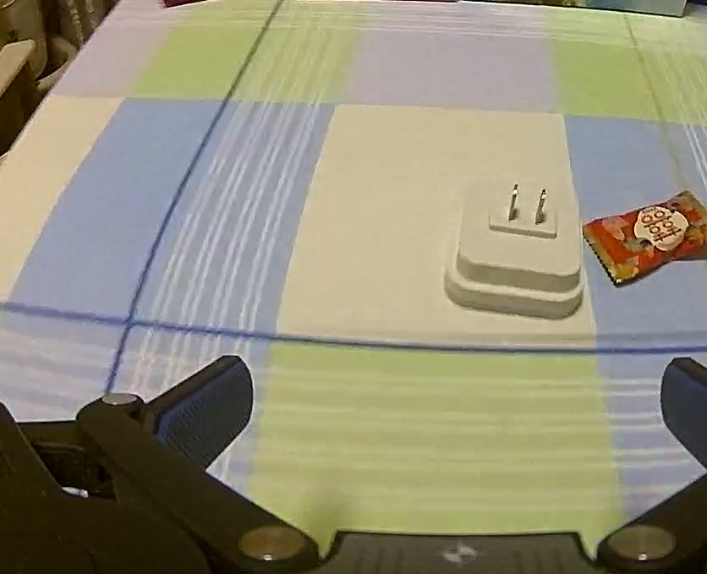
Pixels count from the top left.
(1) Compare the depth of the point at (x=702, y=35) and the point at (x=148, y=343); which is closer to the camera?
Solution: the point at (x=148, y=343)
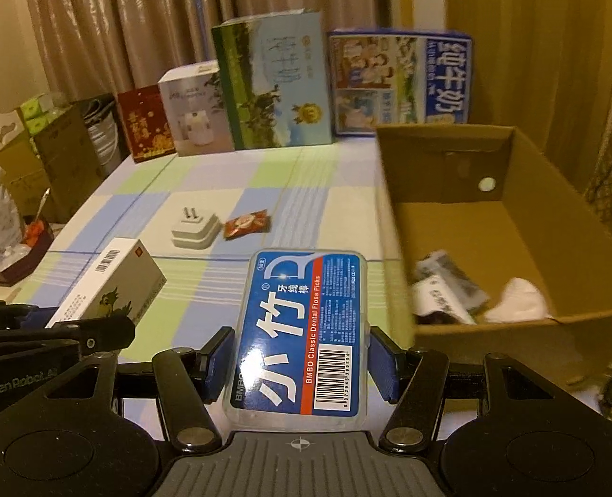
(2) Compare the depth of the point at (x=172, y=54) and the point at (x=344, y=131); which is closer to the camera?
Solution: the point at (x=344, y=131)
